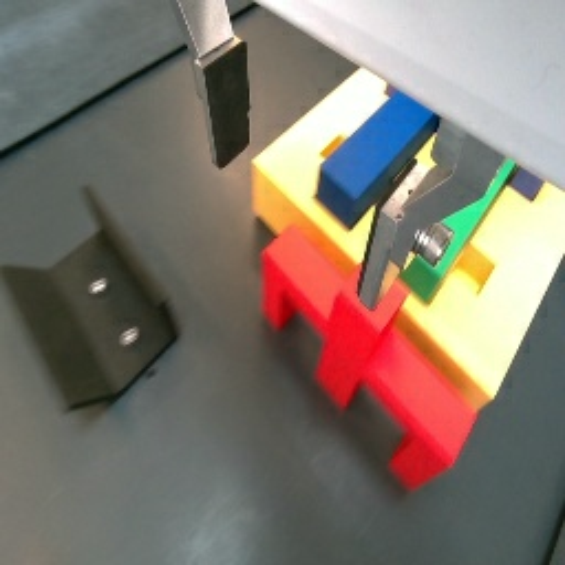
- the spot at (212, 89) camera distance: 15 cm.
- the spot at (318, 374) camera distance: 28 cm.
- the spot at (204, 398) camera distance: 27 cm.
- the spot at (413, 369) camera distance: 22 cm.
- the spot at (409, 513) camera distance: 24 cm.
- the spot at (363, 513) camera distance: 24 cm.
